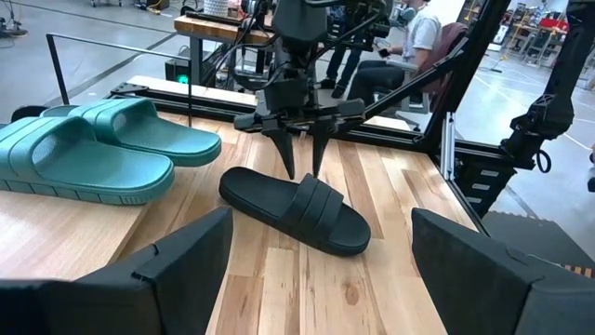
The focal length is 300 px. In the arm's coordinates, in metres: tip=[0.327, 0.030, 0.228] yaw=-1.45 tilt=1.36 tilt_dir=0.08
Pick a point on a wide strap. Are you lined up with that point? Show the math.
Wide strap: pixel (25, 133)
Where the gripper would land if it went straight down: below the image
Offset right in the image: about -0.316 m
Offset up in the image: about 0.237 m
Image right, in the arm's axes = (cos(yaw), sin(yaw)) = (cos(-1.45), sin(-1.45)) = (0.121, -0.993)
Image up, in the arm's axes = (-sin(yaw), cos(yaw)) = (0.993, 0.121)
Move = offset right * image right + offset up * image up = -0.316 * (0.121, -0.993) + 0.237 * (0.993, 0.121) = (0.197, 0.342) m
Goal = tip + move = (0.327, 0.030) + (0.197, 0.342) = (0.524, 0.372) m
Length of the move = sqrt(0.197^2 + 0.342^2) = 0.395 m
Lined up (within 0.02 m)? 0.395 >= 0.02, so no
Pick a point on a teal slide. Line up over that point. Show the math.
Teal slide: pixel (57, 163)
Where the gripper would land if it went straight down: below the image
Offset right in the image: about -0.280 m
Offset up in the image: about 0.224 m
Image right, in the arm's axes = (cos(yaw), sin(yaw)) = (cos(-1.45), sin(-1.45)) = (0.121, -0.993)
Image up, in the arm's axes = (-sin(yaw), cos(yaw)) = (0.993, 0.121)
Move = offset right * image right + offset up * image up = -0.280 * (0.121, -0.993) + 0.224 * (0.993, 0.121) = (0.189, 0.305) m
Goal = tip + move = (0.327, 0.030) + (0.189, 0.305) = (0.516, 0.335) m
Length of the move = sqrt(0.189^2 + 0.305^2) = 0.359 m
Lined up before the move (within 0.02 m)? 0.359 >= 0.02, so no
